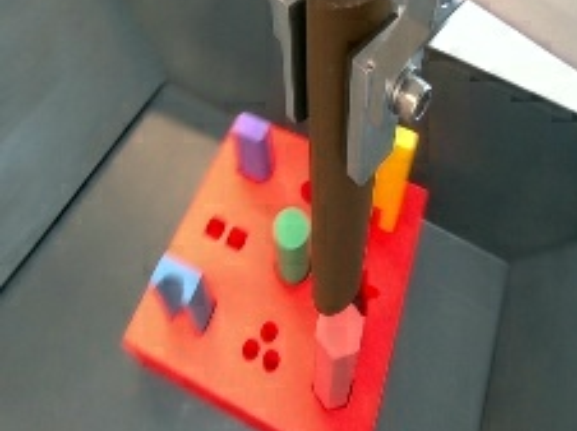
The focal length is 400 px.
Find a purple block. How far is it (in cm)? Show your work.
Pixel: (254, 136)
Opposite edges: (237, 148), (268, 145)
Size in pixels = √((268 - 237)² + (148 - 145)²) = 31 px
Actual size ≈ 3.3 cm
Distance from the camera = focal length × actual size / size in pixels = 400 × 3.3 / 31 = 42.6 cm
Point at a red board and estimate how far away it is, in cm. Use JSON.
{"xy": [256, 355], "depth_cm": 37.0}
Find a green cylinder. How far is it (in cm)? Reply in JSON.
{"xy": [292, 225], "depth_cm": 35.4}
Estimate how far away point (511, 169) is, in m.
0.405
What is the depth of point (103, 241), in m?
0.456
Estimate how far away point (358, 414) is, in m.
0.335
